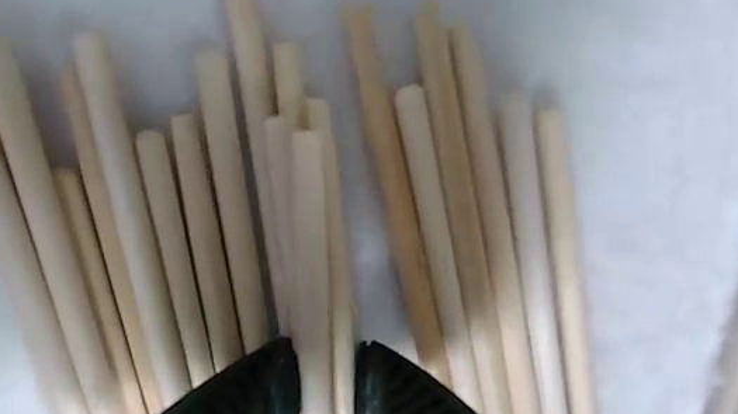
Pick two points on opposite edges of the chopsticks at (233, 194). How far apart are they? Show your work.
Real size ≈ 5.8 cm
Opposite edges: (209, 50), (259, 345)
Size in pixels = √((259 - 209)² + (345 - 50)²) = 299 px
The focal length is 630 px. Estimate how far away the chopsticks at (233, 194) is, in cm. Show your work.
Distance = focal length × real size / size in pixels = 630 × 5.8 / 299 = 12.2 cm
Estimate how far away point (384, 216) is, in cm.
13.0
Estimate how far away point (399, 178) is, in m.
0.126
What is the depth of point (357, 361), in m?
0.130
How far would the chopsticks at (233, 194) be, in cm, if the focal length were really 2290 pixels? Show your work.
Distance = focal length × real size / size in pixels = 2290 × 5.8 / 299 = 44.4 cm
